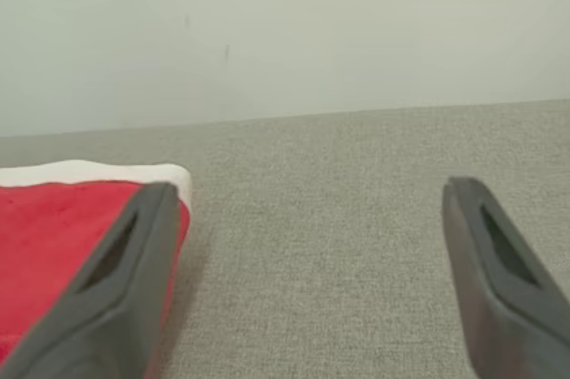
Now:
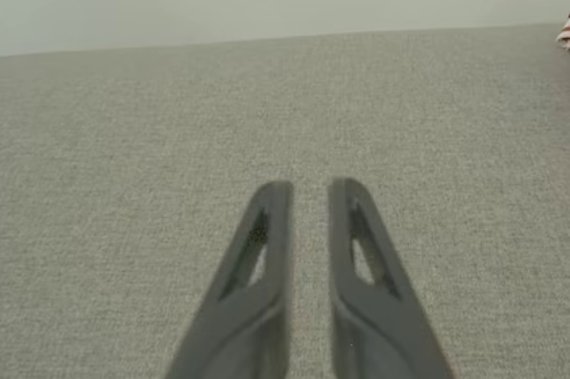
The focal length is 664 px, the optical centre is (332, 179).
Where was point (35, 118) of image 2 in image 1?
hidden
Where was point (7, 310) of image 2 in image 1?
out of view
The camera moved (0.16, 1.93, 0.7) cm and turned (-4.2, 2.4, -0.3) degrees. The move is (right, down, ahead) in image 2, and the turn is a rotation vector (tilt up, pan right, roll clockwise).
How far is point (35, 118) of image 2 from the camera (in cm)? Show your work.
Match in image 1: hidden, so can't triangulate
Depth ≈ 36.9 cm
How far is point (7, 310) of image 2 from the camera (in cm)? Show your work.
Match in image 1: out of view, so can't triangulate
Depth ≈ 24.4 cm
